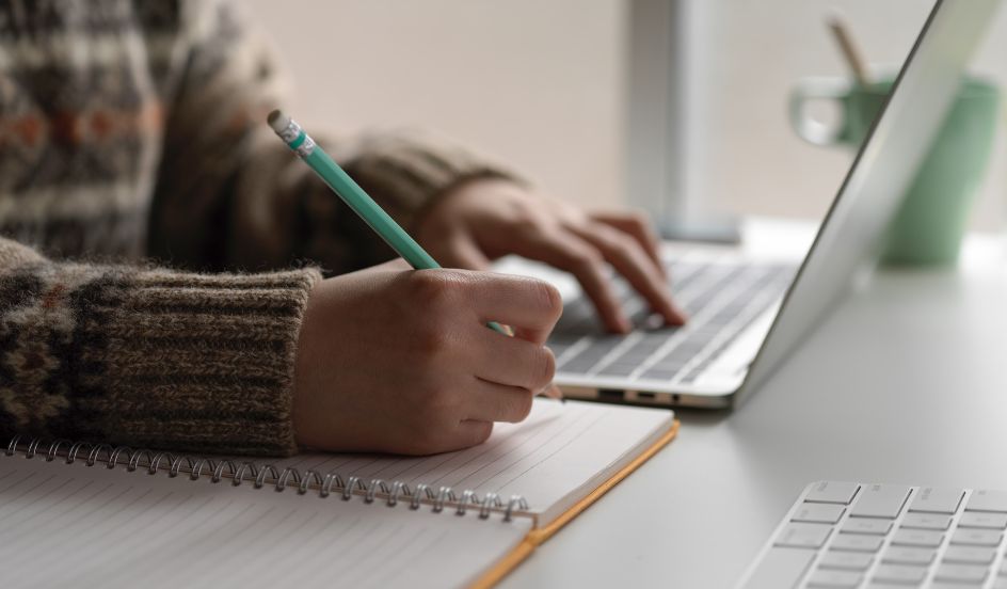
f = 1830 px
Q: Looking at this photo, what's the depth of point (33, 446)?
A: From the viewpoint of this photo, point (33, 446) is 25.2 in away.
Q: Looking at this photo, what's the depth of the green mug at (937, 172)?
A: From the viewpoint of this photo, the green mug at (937, 172) is 37.6 in away.
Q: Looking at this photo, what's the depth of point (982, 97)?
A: From the viewpoint of this photo, point (982, 97) is 37.1 in away.
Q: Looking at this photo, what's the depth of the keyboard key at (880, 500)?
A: From the viewpoint of this photo, the keyboard key at (880, 500) is 23.2 in away.
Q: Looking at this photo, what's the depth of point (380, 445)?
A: From the viewpoint of this photo, point (380, 445) is 24.6 in away.
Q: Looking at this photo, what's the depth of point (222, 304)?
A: From the viewpoint of this photo, point (222, 304) is 25.0 in away.
